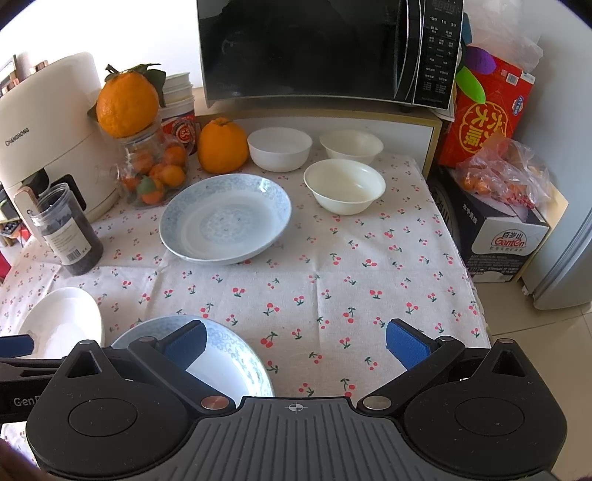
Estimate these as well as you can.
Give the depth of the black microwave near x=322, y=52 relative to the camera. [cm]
36.2 cm
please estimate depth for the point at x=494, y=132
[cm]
51.7 cm
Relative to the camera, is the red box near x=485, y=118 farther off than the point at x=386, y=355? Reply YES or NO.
YES
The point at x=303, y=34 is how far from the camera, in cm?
33.9 cm
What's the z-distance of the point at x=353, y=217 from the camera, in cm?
38.2 cm
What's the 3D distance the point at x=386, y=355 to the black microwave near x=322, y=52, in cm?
44.7 cm
